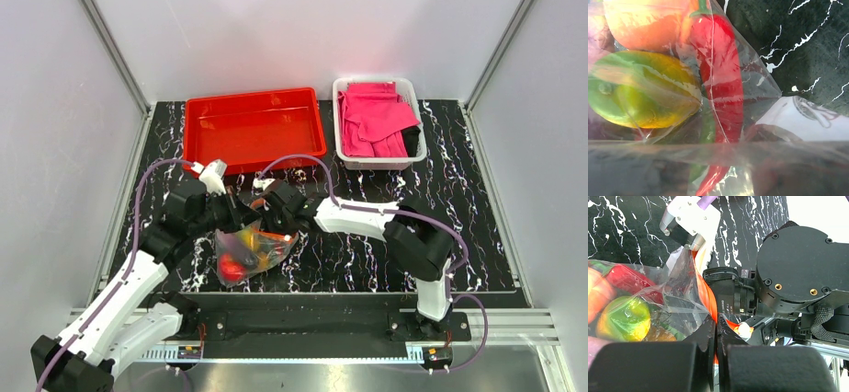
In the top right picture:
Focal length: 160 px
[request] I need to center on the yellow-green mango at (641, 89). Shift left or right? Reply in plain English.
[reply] Left, I think.
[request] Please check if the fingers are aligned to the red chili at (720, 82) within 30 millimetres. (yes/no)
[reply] No.
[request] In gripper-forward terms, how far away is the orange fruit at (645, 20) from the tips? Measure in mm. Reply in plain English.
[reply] 31 millimetres ahead.
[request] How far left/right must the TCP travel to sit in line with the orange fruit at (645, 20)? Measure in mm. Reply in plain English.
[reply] About 50 millimetres to the left, I think.
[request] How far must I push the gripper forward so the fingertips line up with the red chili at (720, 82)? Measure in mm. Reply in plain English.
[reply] The red chili at (720, 82): 6 millimetres.
